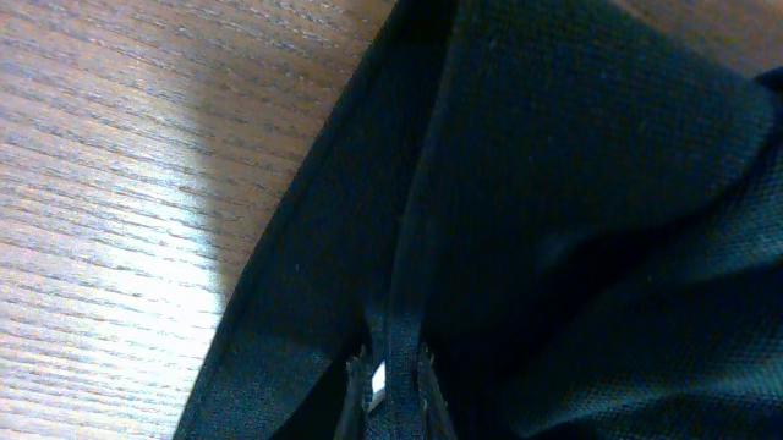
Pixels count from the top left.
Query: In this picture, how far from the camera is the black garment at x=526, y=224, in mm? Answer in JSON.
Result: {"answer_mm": 83}
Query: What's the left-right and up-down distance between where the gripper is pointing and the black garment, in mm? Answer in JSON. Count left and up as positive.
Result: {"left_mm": -29, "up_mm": 35}
